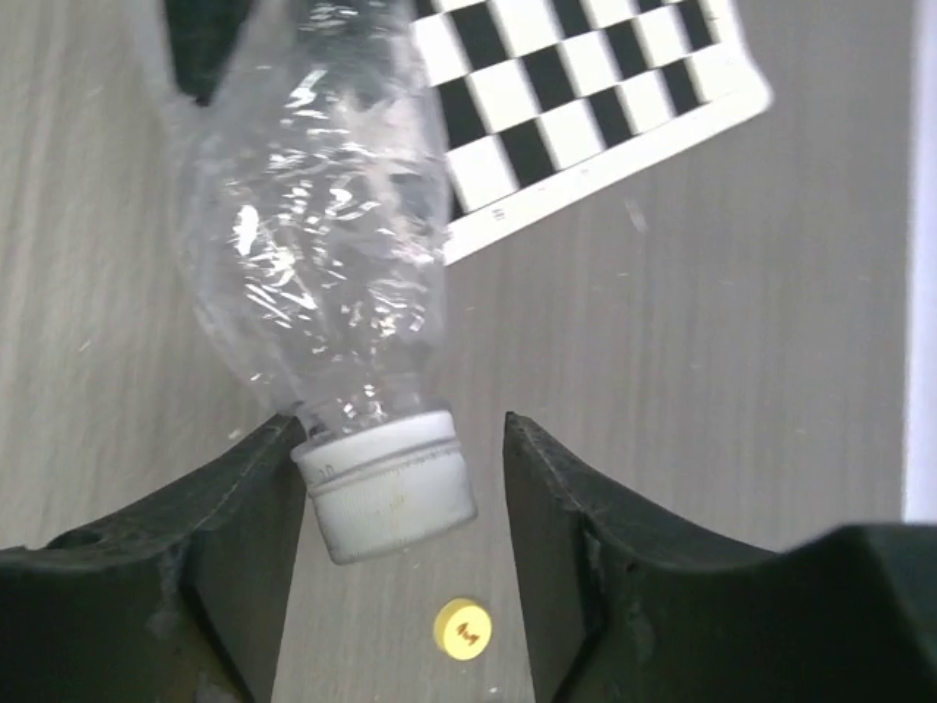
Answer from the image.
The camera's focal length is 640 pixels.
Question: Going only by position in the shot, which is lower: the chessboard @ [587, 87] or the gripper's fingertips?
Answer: the gripper's fingertips

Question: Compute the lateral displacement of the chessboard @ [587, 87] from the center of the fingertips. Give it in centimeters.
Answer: 11.3 to the right

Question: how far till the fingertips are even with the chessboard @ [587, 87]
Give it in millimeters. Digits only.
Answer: 310

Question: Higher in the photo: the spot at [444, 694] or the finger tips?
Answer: the finger tips

